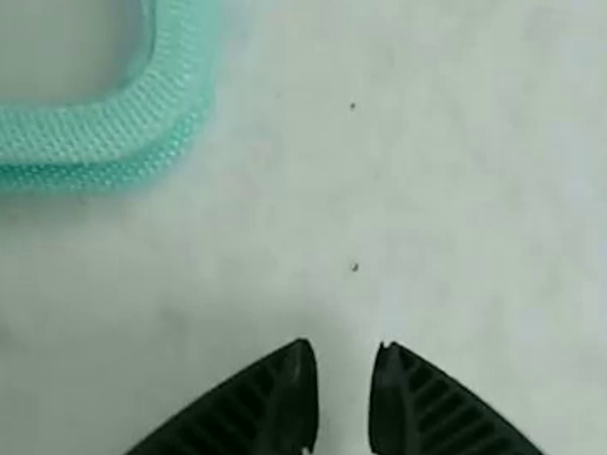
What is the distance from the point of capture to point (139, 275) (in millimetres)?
170

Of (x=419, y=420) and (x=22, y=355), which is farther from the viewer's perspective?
(x=22, y=355)

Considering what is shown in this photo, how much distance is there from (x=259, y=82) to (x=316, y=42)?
0.017 meters

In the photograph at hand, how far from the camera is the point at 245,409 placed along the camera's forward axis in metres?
0.118

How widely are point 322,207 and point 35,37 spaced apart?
0.237ft

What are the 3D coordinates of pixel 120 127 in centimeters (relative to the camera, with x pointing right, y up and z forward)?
(-3.8, 2.1, 16.2)

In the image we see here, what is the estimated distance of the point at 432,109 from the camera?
0.599ft

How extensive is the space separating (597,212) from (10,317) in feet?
0.452

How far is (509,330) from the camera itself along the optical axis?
0.175 m

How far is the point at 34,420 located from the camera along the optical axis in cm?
16.3

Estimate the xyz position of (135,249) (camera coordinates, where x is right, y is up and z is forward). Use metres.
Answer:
(-0.037, -0.005, 0.171)

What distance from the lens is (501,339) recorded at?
0.175 m

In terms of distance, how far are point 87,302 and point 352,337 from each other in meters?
0.059

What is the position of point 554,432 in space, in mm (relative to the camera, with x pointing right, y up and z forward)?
(59, -48, 172)

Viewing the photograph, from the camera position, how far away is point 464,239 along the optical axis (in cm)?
17.8

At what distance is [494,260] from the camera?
178 millimetres

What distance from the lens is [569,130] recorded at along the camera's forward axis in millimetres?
185

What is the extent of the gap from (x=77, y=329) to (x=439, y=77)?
102mm

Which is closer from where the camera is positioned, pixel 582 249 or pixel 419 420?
pixel 419 420

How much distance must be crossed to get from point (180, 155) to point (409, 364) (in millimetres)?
75
